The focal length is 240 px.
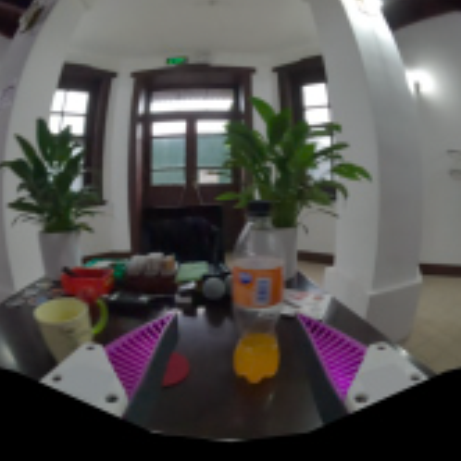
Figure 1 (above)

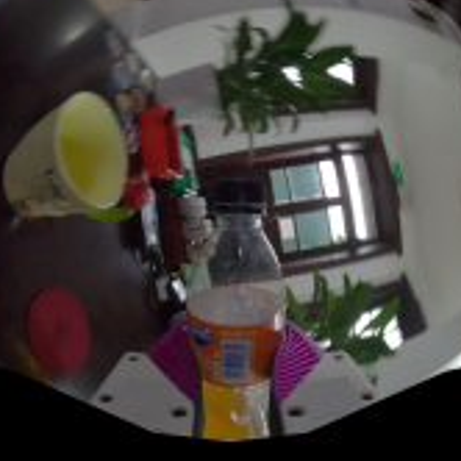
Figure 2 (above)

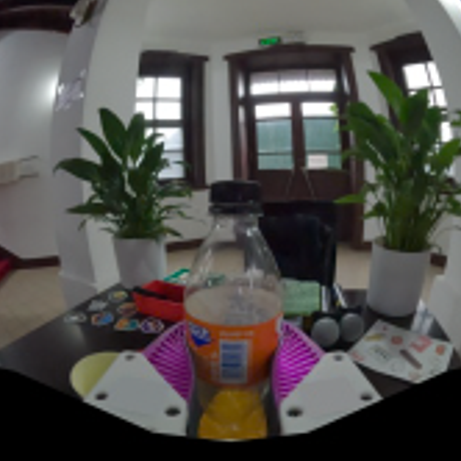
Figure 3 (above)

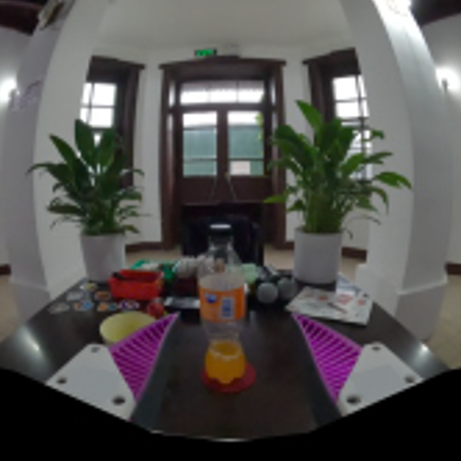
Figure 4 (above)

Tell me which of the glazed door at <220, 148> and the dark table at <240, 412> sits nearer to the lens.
the dark table

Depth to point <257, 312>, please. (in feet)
about 1.8 ft

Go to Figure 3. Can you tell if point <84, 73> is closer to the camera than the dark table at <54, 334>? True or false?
false

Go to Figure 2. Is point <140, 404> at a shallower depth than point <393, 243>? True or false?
true

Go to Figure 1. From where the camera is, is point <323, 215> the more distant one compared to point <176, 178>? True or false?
false

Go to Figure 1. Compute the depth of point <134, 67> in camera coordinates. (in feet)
about 11.2 ft

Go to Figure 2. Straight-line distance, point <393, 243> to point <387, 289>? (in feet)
about 2.6 ft

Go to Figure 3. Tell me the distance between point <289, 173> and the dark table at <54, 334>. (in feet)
about 12.9 ft

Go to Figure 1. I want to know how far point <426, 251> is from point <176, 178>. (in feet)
about 13.7 ft

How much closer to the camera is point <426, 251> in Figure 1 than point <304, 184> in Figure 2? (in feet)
5.3 ft

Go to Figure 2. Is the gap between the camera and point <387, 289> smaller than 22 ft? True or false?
true

